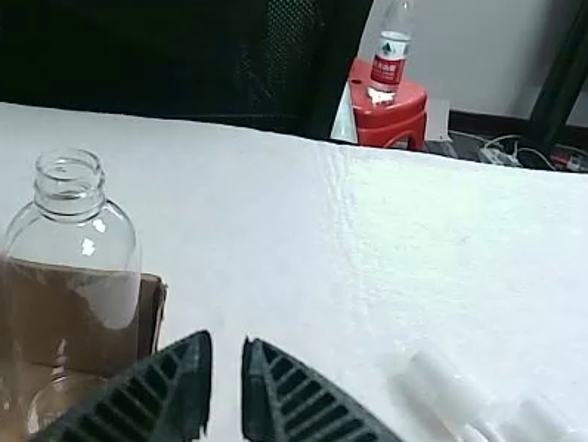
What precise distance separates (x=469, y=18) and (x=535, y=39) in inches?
7.35

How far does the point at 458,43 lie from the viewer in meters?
1.856

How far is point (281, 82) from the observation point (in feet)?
1.959

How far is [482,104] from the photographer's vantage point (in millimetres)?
1956

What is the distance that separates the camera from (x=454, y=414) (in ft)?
1.036

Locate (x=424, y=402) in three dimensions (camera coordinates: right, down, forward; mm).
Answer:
(62, 87, 327)

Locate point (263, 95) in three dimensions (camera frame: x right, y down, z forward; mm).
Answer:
(-27, -113, 605)

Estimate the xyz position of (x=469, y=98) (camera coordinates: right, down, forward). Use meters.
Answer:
(0.489, -0.344, 1.948)

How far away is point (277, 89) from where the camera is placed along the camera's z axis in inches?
23.66

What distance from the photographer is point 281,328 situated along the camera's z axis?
34.5 centimetres

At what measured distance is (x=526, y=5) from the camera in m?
1.792

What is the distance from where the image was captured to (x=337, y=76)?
584 mm

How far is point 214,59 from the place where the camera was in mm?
585
